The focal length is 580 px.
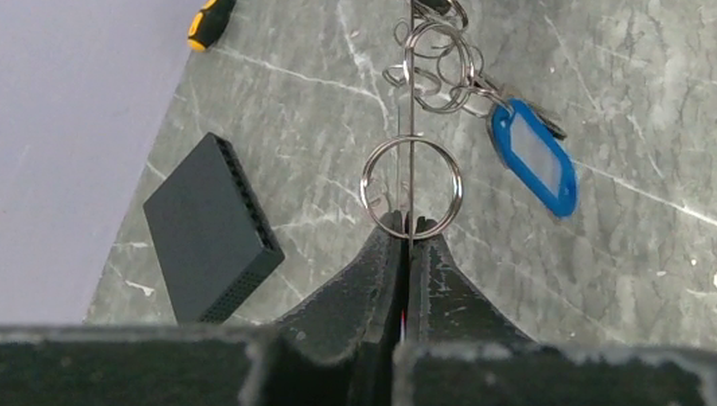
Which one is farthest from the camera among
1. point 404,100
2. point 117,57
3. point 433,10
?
point 117,57

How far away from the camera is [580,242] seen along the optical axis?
32.8cm

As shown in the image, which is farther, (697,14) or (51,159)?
(51,159)

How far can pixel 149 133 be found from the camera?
67.2 centimetres

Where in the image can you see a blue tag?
(536,159)

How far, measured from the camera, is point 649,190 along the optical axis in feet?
1.020

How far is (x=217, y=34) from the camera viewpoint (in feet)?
2.133

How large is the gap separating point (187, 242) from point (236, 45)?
23.1 centimetres

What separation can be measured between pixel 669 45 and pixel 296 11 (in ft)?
1.218

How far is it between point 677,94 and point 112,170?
0.555 m

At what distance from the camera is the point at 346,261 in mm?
438

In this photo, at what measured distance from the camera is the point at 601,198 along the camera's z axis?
0.327 meters

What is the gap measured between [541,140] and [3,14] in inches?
22.16

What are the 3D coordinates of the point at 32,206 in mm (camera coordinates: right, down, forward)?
(-307, 1, 598)

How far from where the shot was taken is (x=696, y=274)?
0.929 feet

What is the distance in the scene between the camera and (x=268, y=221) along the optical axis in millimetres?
506

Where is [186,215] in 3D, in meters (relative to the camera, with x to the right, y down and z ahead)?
(-0.149, 0.010, 0.537)

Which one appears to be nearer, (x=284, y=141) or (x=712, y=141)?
(x=712, y=141)
